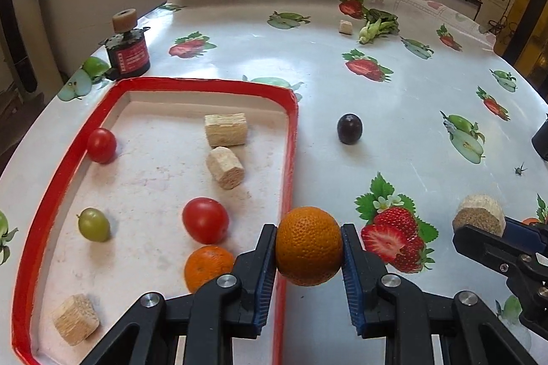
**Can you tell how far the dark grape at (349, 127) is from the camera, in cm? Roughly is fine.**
24 cm.

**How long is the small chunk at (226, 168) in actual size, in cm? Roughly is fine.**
3 cm.

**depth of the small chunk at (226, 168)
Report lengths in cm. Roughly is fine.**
19 cm.

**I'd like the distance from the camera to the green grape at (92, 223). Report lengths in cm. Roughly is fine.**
14 cm.

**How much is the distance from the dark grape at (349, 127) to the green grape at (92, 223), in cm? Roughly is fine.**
24 cm.

